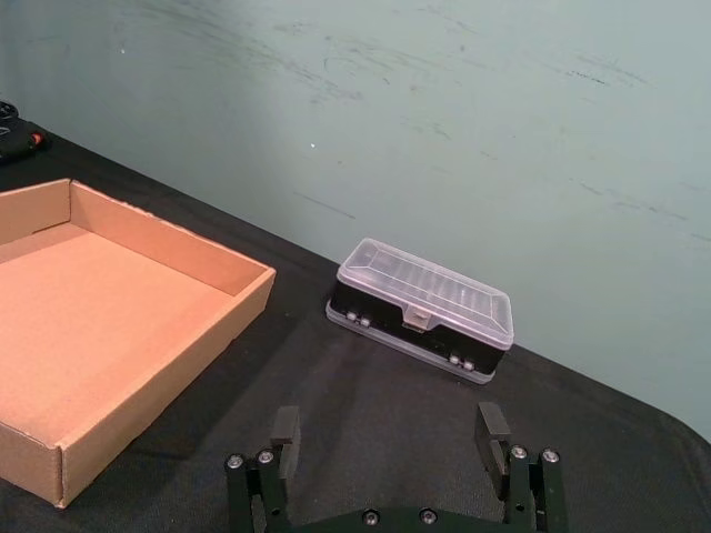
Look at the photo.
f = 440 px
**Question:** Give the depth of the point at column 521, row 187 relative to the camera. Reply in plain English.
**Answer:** About 64.1 centimeters.

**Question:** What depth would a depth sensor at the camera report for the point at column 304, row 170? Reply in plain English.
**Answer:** 74.9 centimeters, roughly.

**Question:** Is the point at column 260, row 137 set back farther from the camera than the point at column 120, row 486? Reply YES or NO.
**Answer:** YES

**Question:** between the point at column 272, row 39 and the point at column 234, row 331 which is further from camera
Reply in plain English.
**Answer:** The point at column 272, row 39, by depth.

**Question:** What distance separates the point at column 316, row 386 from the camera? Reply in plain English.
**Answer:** Close to 31.1 centimeters.

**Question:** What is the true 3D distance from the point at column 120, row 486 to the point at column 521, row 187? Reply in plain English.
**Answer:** About 60.4 centimeters.

